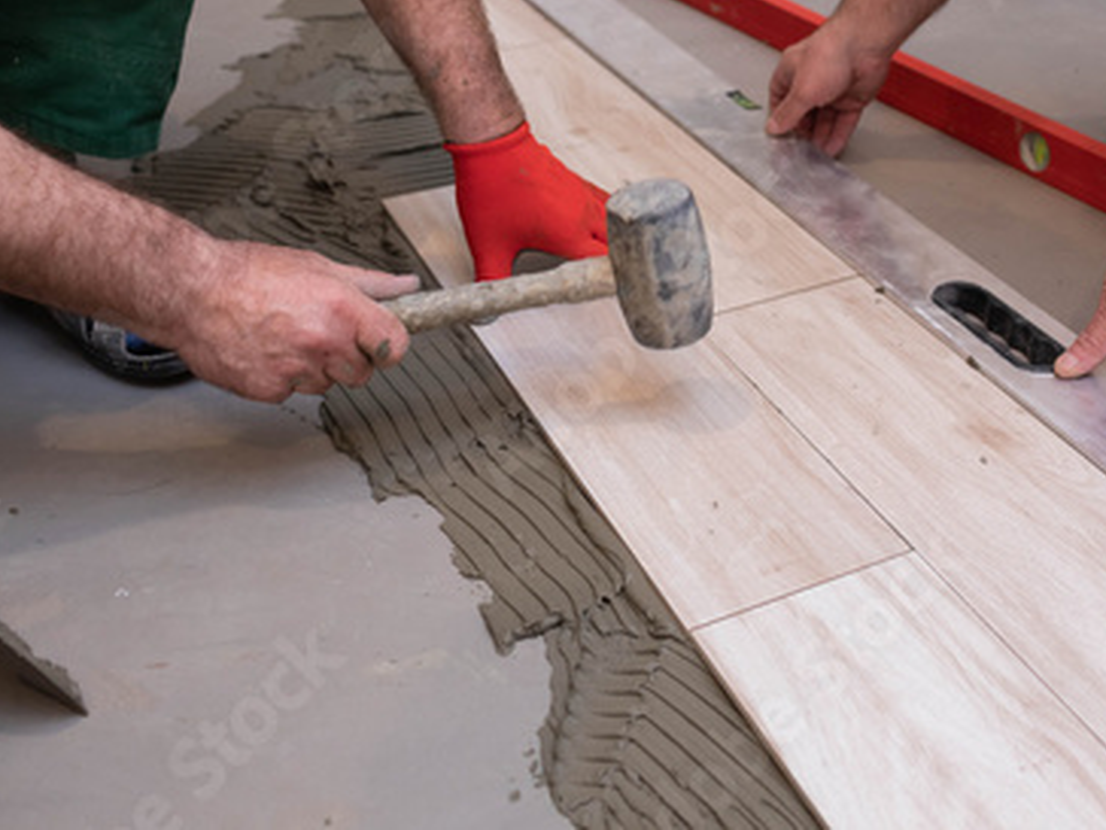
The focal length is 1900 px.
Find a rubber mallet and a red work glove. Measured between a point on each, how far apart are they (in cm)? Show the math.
Rubber mallet: pixel (627, 269), depth ~ 140.3 cm
Red work glove: pixel (524, 205), depth ~ 163.3 cm
Gap in the image plane ~ 11.5 cm
Depth gap = 163.3 - 140.3 = 23.0 cm
Total distance = sqrt(gap in the image plane**2 + depth gap**2) = sqrt(11.5**2 + 23.0**2) = 25.7 cm
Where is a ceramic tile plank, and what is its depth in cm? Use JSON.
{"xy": [673, 445], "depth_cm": 149.6}
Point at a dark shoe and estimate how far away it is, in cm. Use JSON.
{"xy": [123, 351], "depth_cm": 155.9}
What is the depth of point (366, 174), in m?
1.882
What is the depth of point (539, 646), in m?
1.337
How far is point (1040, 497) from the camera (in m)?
1.435
